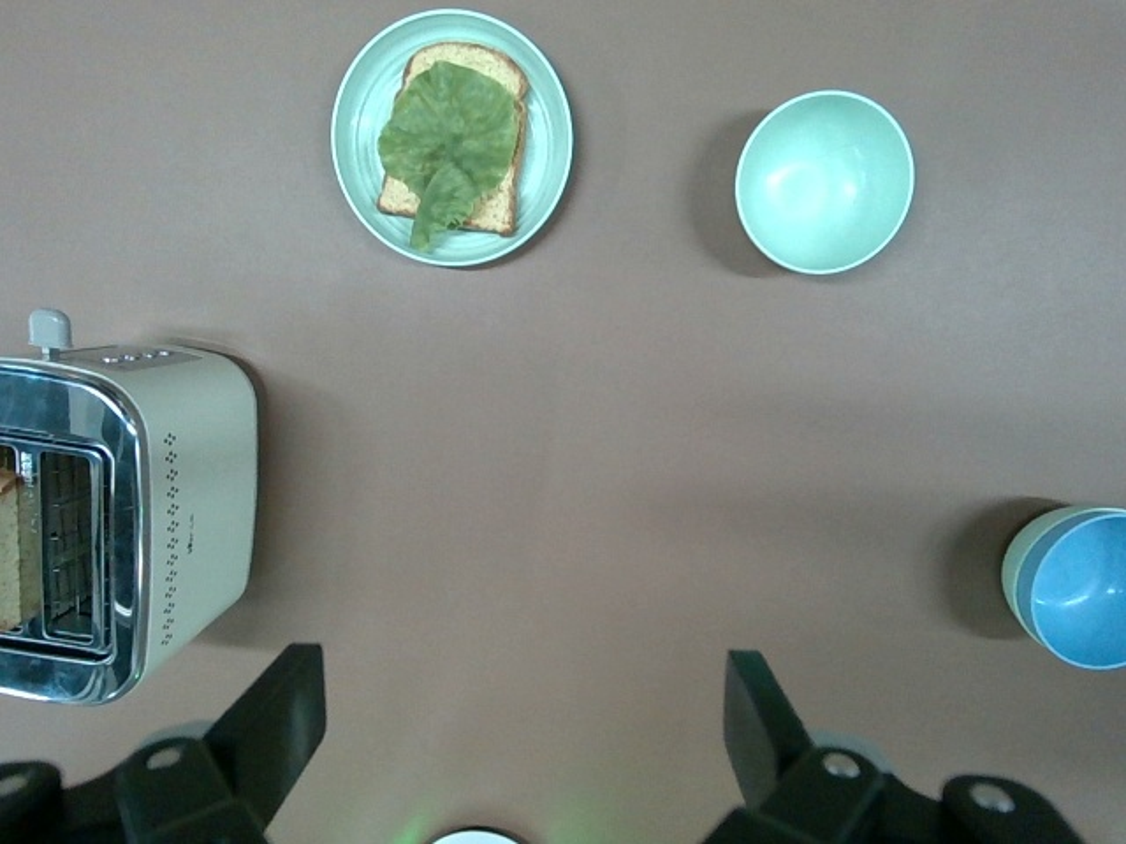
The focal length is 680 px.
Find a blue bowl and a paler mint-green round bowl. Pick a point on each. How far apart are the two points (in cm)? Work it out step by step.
Blue bowl: pixel (1065, 563), depth ≈ 60.2 cm
Paler mint-green round bowl: pixel (827, 166), depth ≈ 55.6 cm
Offset across the image ≈ 40.7 cm
Depth offset = 60.2 - 55.6 = 4.6 cm
Straight-line distance = √(offset across the image² + depth offset²) = √(40.7² + 4.6²) = 41.0 cm
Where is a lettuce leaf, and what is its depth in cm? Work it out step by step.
Pixel: (447, 139)
Edge pixels: (394, 104), (484, 193)
Apparent span = √((484 - 394)² + (193 - 104)²) = 127 px
Actual span ≈ 10.3 cm
Distance = focal length · actual span / apparent span = 680 · 10.3 / 127 = 55.1 cm
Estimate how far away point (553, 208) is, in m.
0.56
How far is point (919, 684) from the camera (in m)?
0.65
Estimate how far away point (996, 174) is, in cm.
56.1
